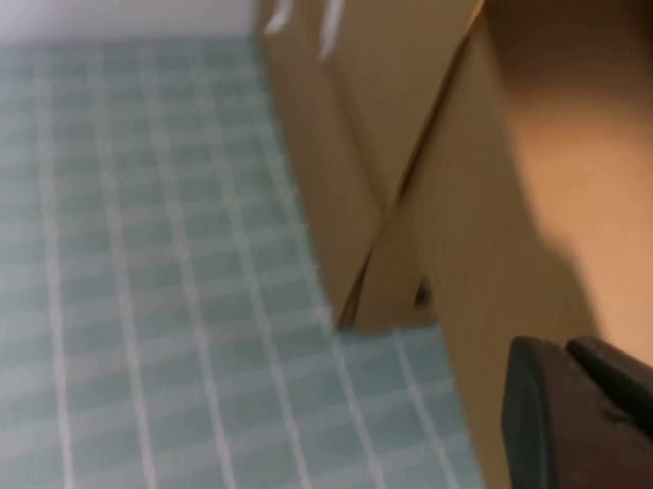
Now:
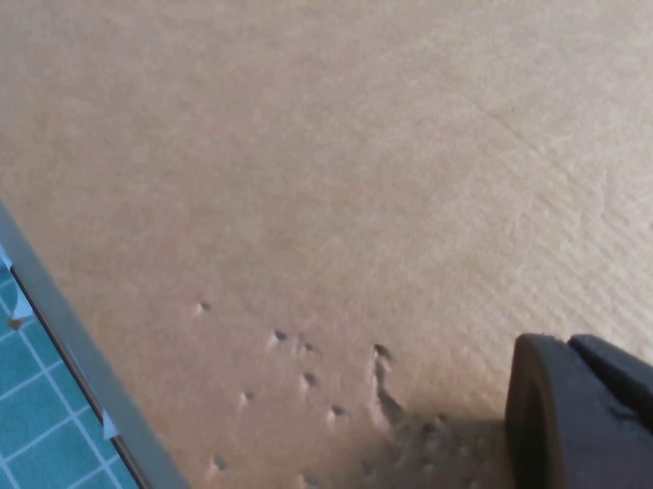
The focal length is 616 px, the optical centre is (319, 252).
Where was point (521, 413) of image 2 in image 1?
on the gripper
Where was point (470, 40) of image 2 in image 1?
out of view
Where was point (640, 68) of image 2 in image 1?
out of view
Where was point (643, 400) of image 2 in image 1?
on the gripper
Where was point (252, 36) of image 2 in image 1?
out of view
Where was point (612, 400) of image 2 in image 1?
on the gripper
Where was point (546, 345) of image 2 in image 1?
on the gripper
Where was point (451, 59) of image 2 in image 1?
out of view
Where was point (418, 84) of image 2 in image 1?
out of view
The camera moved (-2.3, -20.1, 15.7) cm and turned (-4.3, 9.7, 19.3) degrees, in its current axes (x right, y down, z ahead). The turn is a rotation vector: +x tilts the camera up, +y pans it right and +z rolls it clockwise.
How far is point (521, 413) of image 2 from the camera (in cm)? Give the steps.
In image 1: it moves with the camera, so can't triangulate
Estimated depth ≈ 10.8 cm
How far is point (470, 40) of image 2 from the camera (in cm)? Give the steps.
In image 1: out of view, so can't triangulate
Estimated depth ≈ 17.8 cm
